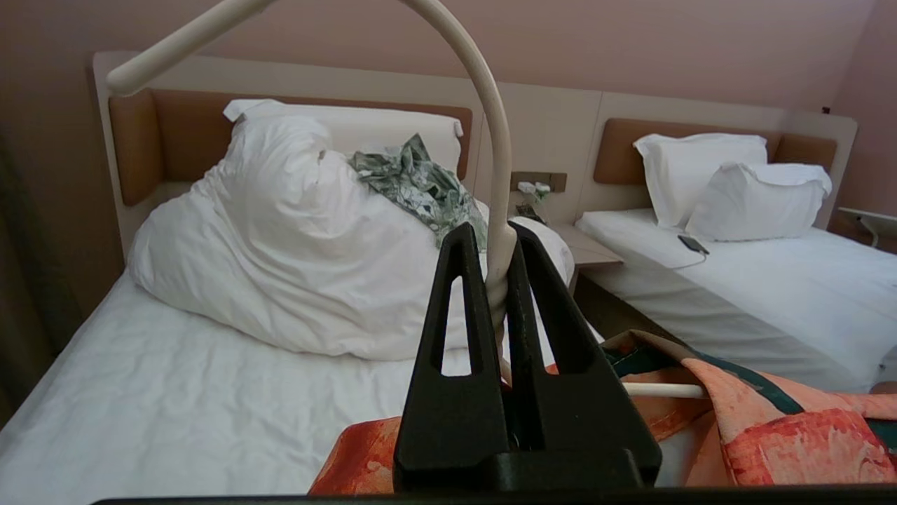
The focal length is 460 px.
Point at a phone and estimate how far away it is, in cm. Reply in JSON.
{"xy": [692, 244], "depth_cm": 179.8}
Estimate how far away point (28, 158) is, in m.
1.29
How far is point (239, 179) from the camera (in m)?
1.02
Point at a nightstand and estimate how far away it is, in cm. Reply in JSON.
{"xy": [593, 257], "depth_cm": 181.4}
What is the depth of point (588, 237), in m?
2.01
